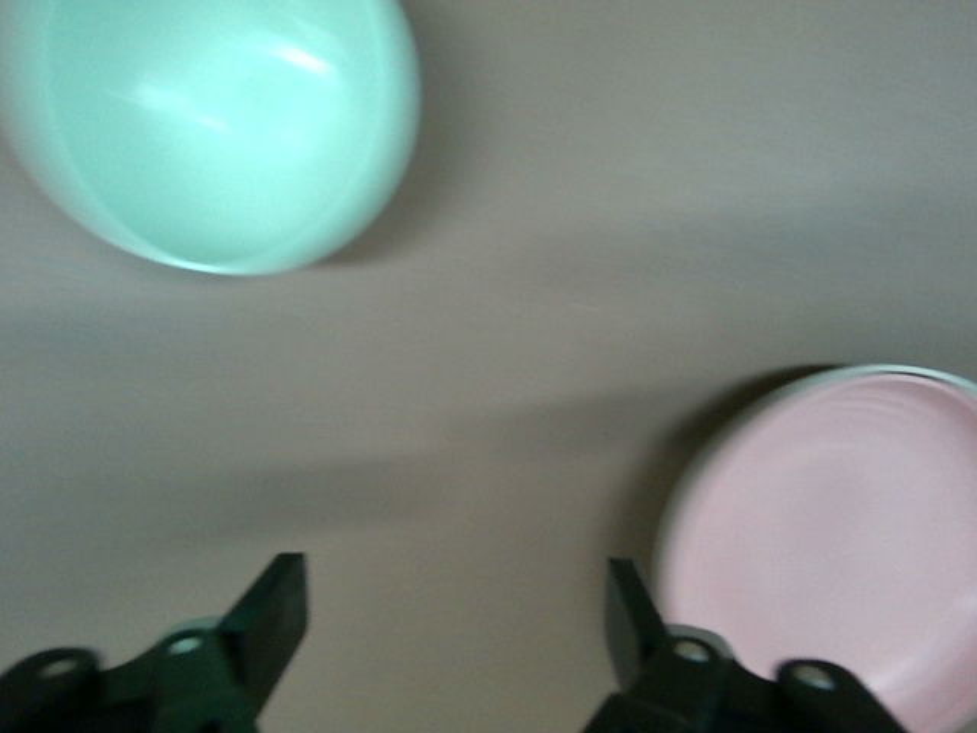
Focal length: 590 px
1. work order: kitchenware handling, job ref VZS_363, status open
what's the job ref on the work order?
VZS_363
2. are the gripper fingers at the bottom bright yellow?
no, they're black
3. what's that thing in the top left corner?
it's a shiny mint green bowl.
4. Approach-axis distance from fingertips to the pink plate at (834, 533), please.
About 12.3 cm along the axis.
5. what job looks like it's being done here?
it looks like dishes are being picked up or stacked.
